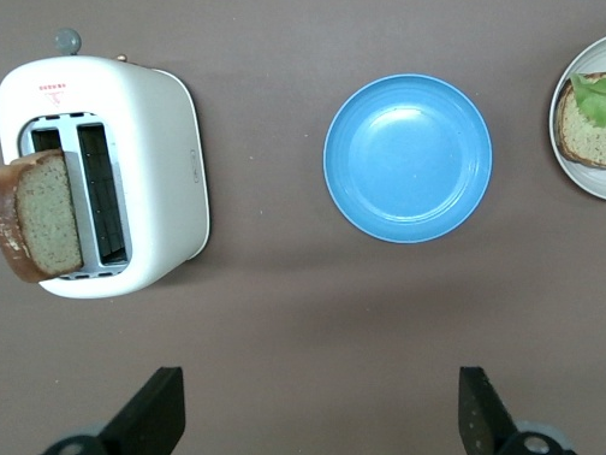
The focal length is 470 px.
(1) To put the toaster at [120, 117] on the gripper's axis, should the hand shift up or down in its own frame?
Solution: Up
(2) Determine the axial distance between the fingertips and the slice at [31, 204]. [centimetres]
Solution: 21.1 centimetres
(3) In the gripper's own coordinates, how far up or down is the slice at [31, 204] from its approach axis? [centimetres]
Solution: Up: 4.1 centimetres
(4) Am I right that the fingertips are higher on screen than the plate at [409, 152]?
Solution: No
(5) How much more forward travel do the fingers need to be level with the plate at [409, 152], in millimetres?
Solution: 410 millimetres
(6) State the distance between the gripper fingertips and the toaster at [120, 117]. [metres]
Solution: 0.343 metres
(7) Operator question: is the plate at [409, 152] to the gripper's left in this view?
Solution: No
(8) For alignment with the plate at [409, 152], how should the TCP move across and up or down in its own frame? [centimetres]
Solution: Right: 7.8 centimetres, up: 8.4 centimetres
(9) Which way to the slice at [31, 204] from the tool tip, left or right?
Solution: Left
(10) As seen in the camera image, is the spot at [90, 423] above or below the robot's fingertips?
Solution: Below
